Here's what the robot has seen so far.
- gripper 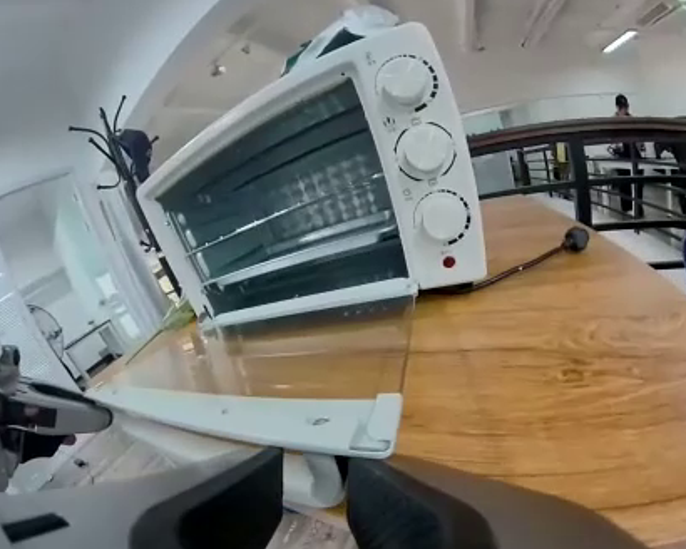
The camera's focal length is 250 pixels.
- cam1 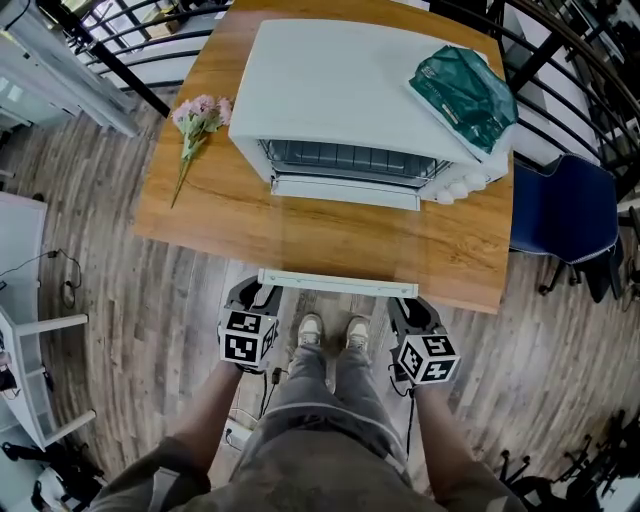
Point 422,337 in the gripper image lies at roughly 23 cm from the camera.
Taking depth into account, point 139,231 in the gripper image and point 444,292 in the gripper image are 121 cm apart.
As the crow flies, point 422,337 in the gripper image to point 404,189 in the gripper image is 14 cm.
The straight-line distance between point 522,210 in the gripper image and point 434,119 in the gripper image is 52 cm.
